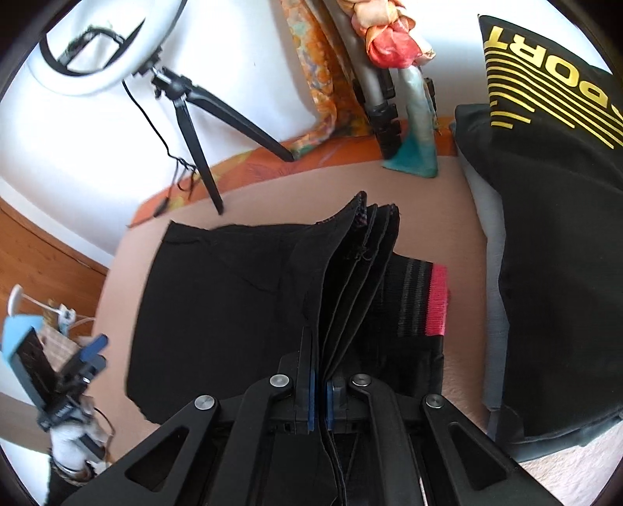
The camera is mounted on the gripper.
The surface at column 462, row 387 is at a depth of 108 mm.
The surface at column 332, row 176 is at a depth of 223 mm.
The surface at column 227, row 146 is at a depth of 332 mm.
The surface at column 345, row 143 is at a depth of 241 mm.
